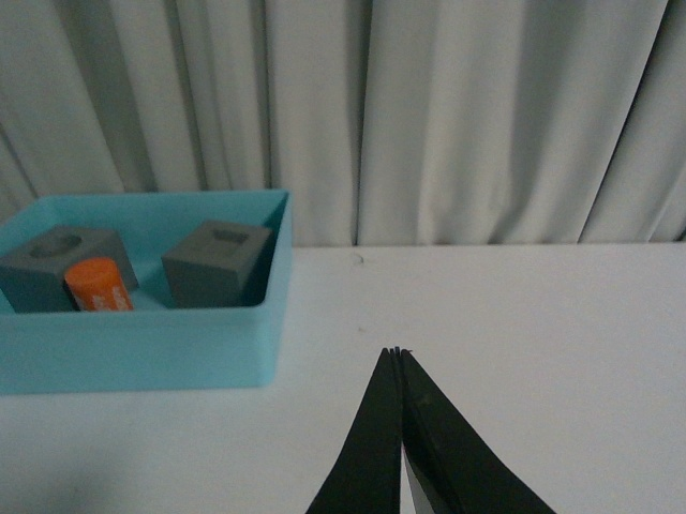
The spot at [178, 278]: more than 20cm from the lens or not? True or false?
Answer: true
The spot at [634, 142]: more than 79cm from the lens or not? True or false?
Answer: false
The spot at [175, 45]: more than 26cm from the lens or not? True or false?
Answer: true
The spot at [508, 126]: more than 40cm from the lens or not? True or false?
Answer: true
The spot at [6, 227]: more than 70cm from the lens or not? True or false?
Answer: false
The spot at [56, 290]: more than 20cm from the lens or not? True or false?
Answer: true
